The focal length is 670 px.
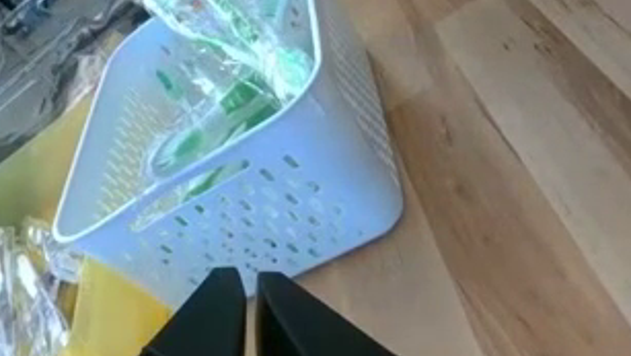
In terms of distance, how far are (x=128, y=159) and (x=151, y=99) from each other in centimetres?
4.7

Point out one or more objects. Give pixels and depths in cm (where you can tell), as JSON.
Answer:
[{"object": "green toothbrushes", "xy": [227, 54]}, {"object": "white bin", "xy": [241, 210], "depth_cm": 26.9}]

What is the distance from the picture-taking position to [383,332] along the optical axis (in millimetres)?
254

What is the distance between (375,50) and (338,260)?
147 millimetres

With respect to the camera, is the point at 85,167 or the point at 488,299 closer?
the point at 488,299

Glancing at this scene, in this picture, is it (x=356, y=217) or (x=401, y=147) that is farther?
(x=401, y=147)

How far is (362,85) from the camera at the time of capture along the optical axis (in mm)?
327

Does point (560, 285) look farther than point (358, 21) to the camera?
No

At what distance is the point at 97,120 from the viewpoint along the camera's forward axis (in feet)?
1.234

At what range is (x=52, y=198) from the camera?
50.0 centimetres

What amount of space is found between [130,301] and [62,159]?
0.224 meters

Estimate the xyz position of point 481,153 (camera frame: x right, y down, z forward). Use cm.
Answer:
(6.6, -1.0, 28.9)

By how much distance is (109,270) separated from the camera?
30.3cm

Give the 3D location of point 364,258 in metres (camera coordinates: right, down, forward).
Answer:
(0.019, 0.034, 0.285)

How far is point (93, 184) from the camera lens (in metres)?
0.342

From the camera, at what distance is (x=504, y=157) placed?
280 mm

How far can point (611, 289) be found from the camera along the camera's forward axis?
0.717 ft

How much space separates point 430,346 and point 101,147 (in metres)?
0.219
